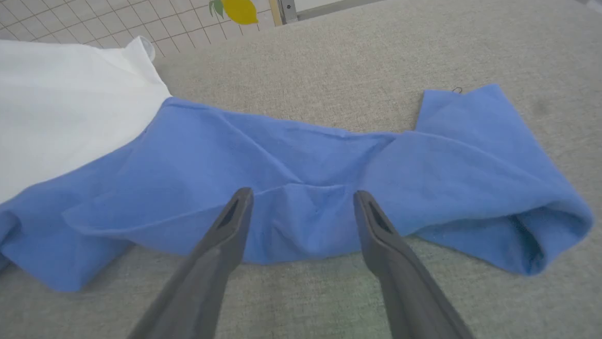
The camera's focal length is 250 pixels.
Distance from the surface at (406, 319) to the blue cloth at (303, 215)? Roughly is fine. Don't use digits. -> three inches
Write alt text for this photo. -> A crumpled piece of fabric lies on a flat surface in front of two dark gripper fingers.
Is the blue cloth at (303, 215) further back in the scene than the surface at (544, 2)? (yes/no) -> no
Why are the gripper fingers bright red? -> They aren't red; they're dark grey.
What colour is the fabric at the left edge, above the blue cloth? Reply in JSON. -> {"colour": "white"}
